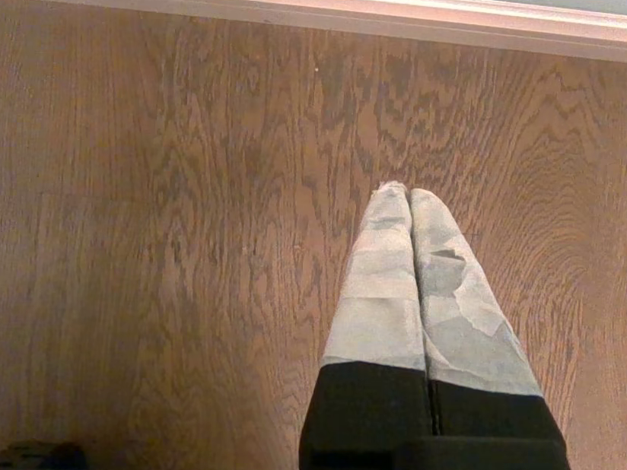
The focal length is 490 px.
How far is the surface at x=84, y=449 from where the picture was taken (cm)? It's about 59.8 centimetres away.
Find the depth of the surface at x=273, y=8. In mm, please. The depth is 532 millimetres.
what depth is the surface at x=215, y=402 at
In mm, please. I'd estimate 583 millimetres.
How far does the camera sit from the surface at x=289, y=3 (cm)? 51.5 centimetres, roughly.
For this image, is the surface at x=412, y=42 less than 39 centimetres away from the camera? no
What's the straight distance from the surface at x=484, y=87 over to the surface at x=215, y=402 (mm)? About 478 millimetres apart.
